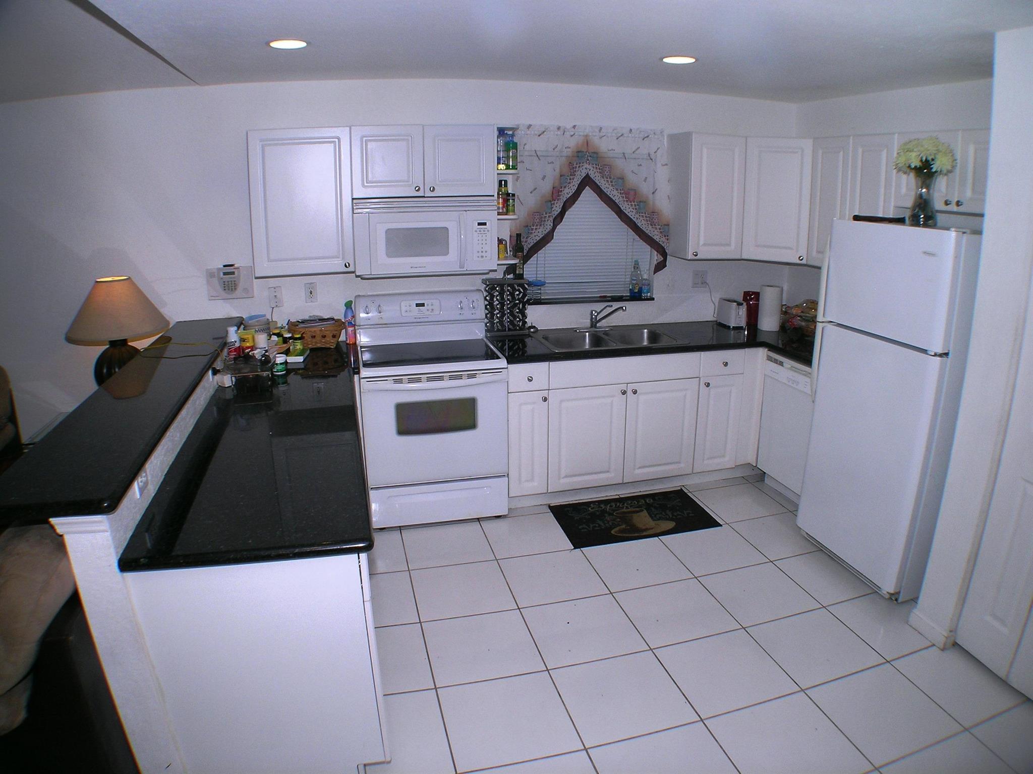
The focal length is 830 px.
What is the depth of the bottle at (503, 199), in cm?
454.0
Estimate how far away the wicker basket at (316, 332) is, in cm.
461.4
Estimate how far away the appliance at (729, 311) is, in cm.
517.7
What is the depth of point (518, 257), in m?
4.768
